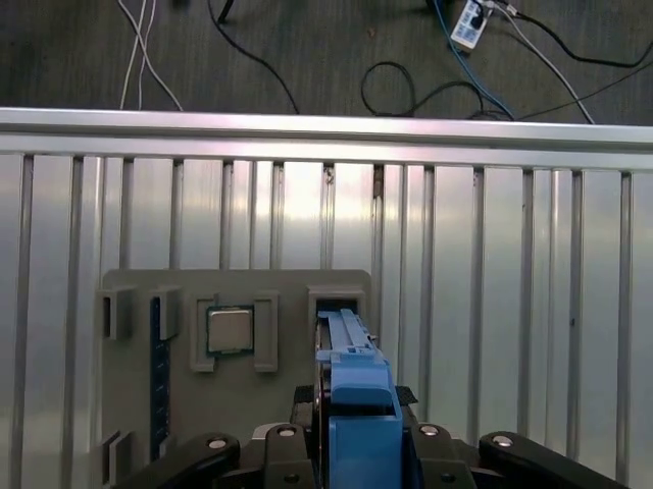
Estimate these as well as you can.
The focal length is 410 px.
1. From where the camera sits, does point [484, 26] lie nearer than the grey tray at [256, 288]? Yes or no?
no
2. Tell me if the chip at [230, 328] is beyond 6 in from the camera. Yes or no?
yes
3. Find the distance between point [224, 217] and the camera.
~12.8 in
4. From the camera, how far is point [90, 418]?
~12.5 in
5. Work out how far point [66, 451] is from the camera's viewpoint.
~12.5 in
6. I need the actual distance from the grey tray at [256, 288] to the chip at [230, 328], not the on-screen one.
~1.4 in
